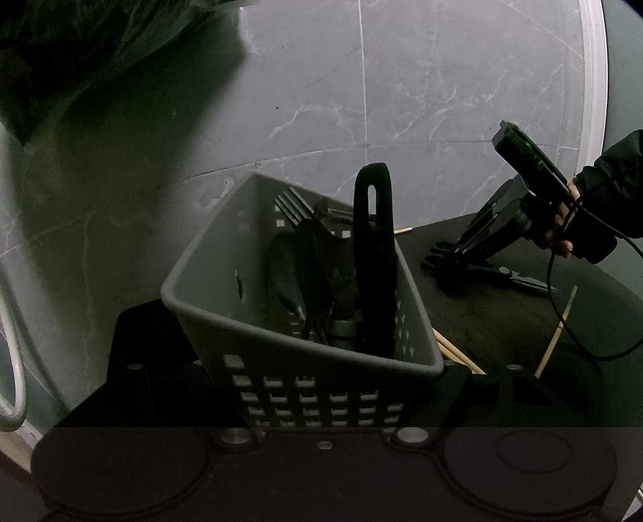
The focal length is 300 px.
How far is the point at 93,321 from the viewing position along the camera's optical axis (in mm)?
319

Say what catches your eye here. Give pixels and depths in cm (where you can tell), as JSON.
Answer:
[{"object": "black looped handle", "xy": [374, 257]}, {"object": "dark plastic bag", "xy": [80, 51]}, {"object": "grey perforated utensil basket", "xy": [305, 385]}, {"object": "loose chopstick", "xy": [556, 333], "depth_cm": 26.2}]

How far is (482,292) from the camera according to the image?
1.090ft

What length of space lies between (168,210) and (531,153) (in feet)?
1.254

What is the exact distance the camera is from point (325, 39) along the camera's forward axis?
0.896 feet

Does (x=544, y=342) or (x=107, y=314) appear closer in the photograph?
(x=544, y=342)

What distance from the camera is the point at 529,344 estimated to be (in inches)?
10.15

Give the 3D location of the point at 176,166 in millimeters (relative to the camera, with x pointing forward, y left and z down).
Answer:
(286, 167, -123)

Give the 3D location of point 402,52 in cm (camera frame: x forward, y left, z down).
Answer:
(31.6, -10.0, -30.5)

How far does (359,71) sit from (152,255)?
34.3cm

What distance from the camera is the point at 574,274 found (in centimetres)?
34.6

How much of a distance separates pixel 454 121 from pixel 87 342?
0.657 metres

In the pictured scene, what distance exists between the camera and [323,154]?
1.170 feet

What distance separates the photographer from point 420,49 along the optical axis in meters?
0.322

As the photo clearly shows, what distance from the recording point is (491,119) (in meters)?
0.438

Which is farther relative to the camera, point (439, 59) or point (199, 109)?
point (439, 59)

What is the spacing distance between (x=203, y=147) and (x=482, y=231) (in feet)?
1.033
